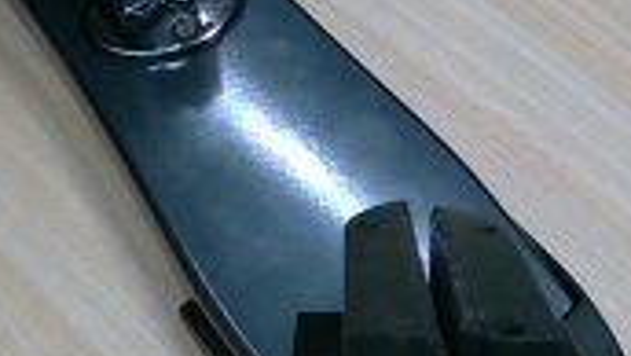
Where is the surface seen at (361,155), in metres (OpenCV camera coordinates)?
(0.007, -0.003, 0.126)

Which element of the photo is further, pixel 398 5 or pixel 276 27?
pixel 398 5

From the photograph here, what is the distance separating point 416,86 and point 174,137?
0.164ft

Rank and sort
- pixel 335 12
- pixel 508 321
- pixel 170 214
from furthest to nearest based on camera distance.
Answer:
pixel 335 12, pixel 170 214, pixel 508 321

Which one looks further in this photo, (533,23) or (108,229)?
(533,23)

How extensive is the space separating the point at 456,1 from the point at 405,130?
1.90 inches

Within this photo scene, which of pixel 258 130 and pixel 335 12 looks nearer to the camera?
pixel 258 130

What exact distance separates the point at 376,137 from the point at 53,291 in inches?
2.25

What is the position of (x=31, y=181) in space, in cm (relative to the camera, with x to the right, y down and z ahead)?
(-4.9, 0.1, 13.9)

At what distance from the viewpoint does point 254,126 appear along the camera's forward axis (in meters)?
0.128

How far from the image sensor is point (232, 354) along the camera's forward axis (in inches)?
4.60

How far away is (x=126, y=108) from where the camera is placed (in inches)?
5.13

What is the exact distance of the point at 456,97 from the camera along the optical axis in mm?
152

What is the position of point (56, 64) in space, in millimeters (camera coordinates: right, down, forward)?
(-48, -21, 152)

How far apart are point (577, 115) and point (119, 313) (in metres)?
0.091

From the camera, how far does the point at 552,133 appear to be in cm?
14.9

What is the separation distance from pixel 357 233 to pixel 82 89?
0.065 m

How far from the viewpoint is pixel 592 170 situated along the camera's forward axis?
0.475ft

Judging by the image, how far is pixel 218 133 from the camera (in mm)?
128

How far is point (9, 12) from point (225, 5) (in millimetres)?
47

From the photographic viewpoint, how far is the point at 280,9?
0.461ft

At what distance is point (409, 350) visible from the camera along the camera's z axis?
0.073 metres

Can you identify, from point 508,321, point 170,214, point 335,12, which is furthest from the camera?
point 335,12
